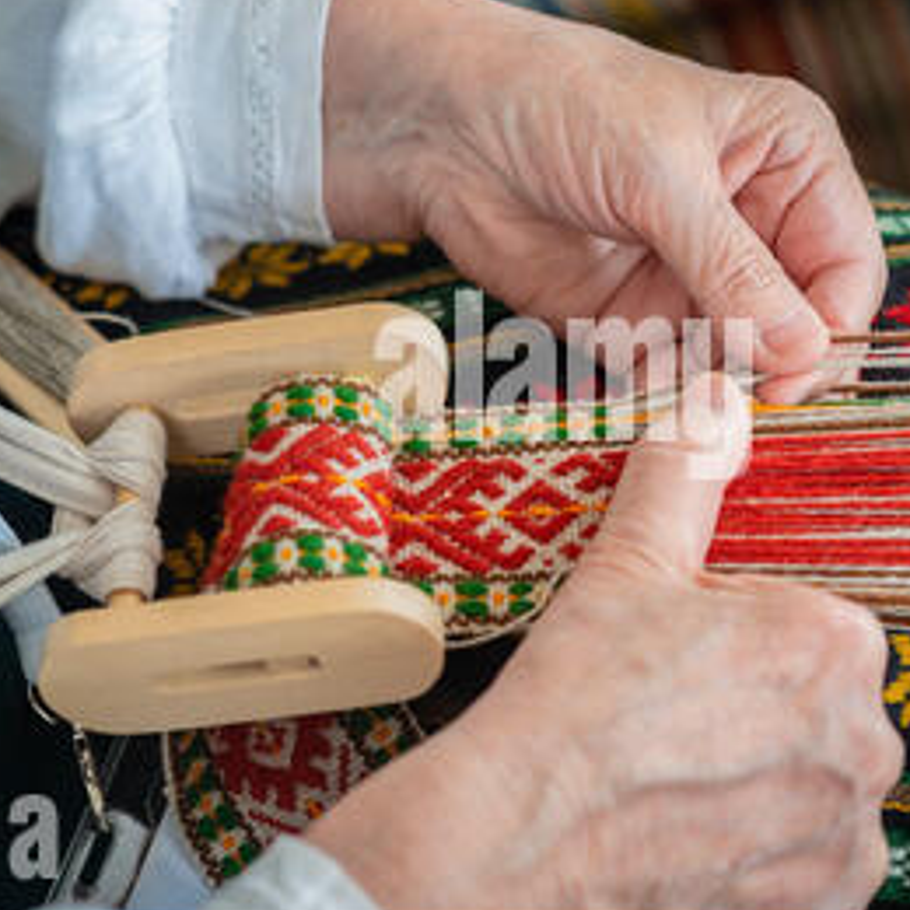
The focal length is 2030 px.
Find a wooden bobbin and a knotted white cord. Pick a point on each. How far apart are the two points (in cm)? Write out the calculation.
Wooden bobbin: at (264, 621), depth ≈ 51.9 cm
Knotted white cord: at (43, 474), depth ≈ 57.1 cm
Difference in the image plane ≈ 7.9 cm
Depth difference = 57.1 − 51.9 = 5.2 cm
Straight-line distance = √(difference in the image plane² + depth difference²) = √(7.9² + 5.2²) = 9.5 cm
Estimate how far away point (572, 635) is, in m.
0.518
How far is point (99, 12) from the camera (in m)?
0.635
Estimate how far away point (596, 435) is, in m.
0.584
